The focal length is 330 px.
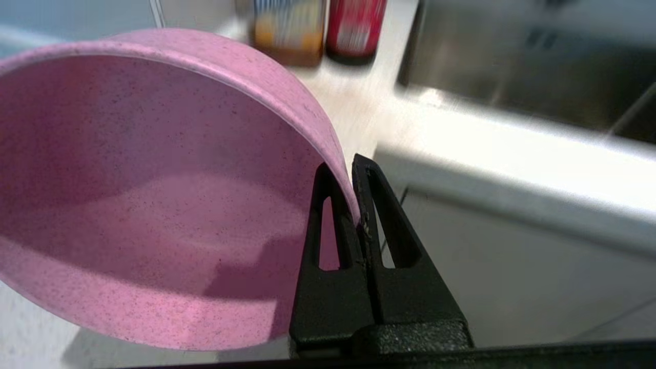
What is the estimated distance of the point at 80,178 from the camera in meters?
0.147

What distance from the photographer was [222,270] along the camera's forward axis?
17.8 centimetres

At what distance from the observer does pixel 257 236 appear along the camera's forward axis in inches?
7.22

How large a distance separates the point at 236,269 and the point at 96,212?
71 mm

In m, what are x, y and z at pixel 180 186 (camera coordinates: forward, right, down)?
(0.176, -0.078, -0.001)

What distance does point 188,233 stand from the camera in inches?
7.12

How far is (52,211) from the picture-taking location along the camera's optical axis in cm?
13.9

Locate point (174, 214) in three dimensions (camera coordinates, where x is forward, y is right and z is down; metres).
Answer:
(0.178, -0.082, 0.014)

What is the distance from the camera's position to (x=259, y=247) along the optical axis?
0.597 ft

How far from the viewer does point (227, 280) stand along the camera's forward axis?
0.175 metres

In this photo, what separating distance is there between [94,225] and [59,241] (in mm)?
15

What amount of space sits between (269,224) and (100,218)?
0.080 meters

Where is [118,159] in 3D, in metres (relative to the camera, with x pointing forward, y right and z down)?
(0.155, -0.098, -0.014)

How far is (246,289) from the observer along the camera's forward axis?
0.564 ft

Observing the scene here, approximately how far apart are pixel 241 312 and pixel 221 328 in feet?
0.037

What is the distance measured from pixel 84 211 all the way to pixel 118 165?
25 mm

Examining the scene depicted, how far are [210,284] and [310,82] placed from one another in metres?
0.300

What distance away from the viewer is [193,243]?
181 mm
